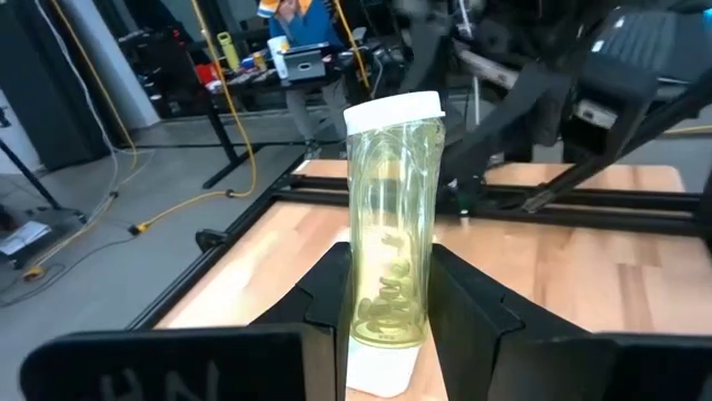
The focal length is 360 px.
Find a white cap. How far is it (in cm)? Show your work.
Pixel: (395, 111)
Opposite edges: (345, 121), (439, 101)
Size in the image = √((439 - 345)² + (121 - 101)²) = 96 px
Physical size ≈ 2.5 cm
Depth = focal length × physical size / size in the image = 360 × 2.5 / 96 = 9.4 cm
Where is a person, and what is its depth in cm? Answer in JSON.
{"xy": [308, 28], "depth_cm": 251.2}
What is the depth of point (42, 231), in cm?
283.5
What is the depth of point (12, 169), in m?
3.948
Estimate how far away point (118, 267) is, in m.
2.364
